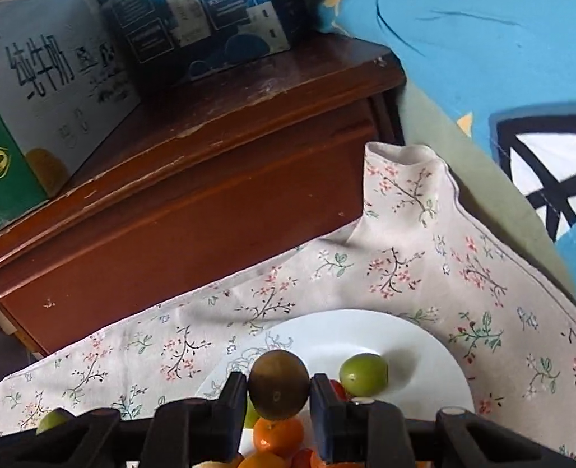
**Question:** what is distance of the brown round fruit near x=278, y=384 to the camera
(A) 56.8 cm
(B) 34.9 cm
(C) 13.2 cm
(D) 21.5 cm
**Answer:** C

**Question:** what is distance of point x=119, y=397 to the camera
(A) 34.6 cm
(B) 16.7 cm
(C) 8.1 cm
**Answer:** A

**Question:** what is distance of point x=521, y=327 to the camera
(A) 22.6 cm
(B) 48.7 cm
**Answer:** A

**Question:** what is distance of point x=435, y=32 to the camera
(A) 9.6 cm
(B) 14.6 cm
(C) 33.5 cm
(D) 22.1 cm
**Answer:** D

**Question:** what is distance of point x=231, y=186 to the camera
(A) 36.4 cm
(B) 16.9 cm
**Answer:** A

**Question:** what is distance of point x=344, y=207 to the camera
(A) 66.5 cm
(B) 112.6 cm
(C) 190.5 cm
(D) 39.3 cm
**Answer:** D

